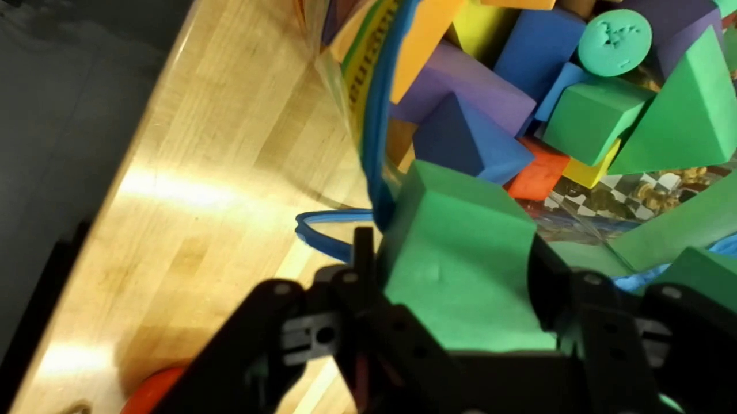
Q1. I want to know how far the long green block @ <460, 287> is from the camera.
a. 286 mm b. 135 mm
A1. b

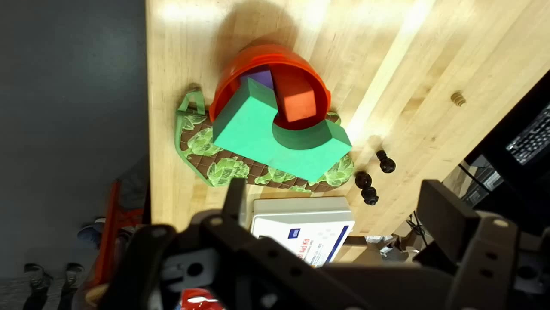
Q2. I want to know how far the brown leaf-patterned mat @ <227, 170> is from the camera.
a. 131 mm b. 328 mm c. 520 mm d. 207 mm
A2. c

